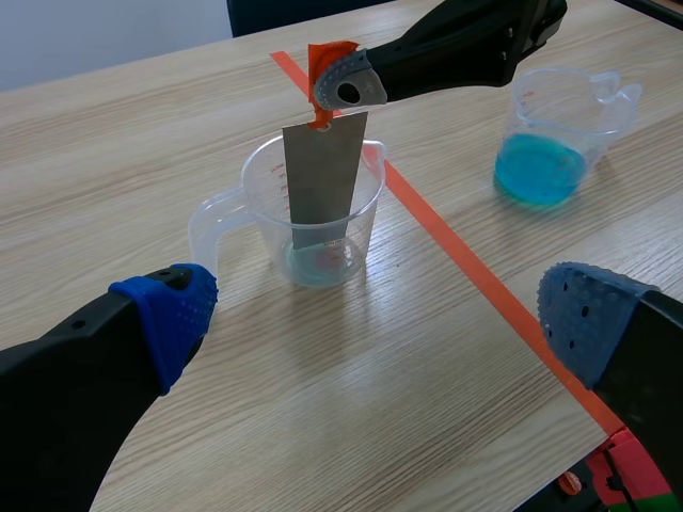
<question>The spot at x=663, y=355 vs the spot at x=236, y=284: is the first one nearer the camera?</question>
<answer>yep</answer>
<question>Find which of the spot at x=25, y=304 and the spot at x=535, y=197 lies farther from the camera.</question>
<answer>the spot at x=535, y=197</answer>
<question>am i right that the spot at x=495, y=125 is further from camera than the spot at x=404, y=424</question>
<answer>yep</answer>
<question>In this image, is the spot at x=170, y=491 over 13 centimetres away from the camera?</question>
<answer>yep</answer>
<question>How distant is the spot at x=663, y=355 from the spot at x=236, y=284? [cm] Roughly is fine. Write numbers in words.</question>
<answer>twenty-eight centimetres</answer>
